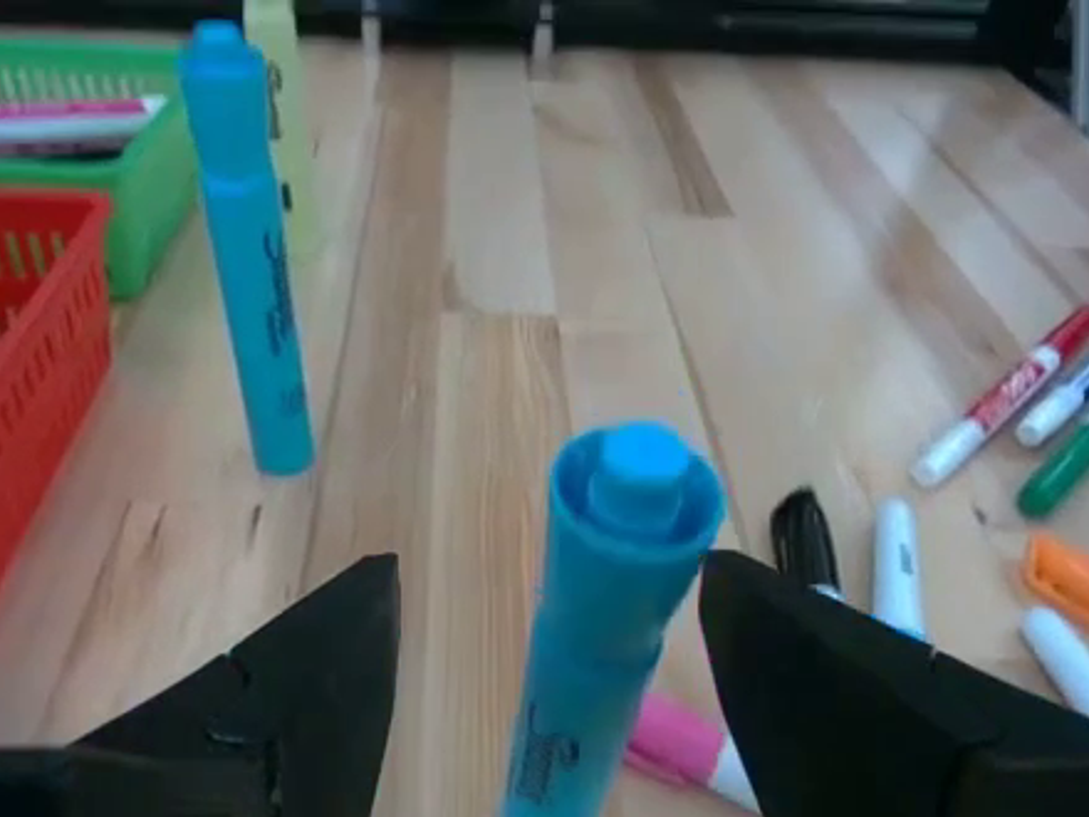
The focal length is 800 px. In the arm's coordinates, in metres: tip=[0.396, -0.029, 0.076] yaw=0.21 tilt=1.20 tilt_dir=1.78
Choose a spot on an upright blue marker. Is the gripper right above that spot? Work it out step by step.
Upright blue marker: at (592, 649)
Going straight down, the gripper lands at: (559, 593)
Error right in the image: about 0.003 m
Error up in the image: about -0.016 m
Image right, in the arm's axes = (cos(yaw), sin(yaw)) = (cos(0.21), sin(0.21)) = (0.978, 0.208)
Image up, in the arm's axes = (-sin(yaw), cos(yaw)) = (-0.208, 0.978)
Move = error right * image right + error up * image up = 0.003 * (0.978, 0.208) + (-0.016) * (-0.208, 0.978) = (0.006, -0.015) m
Target = tip + move = (0.396, -0.029) + (0.006, -0.015) = (0.402, -0.044) m
Length of the move = sqrt(0.006^2 + (-0.015)^2) = 0.016 m
Lined up (within 0.02 m)? 0.016 < 0.02, so yes
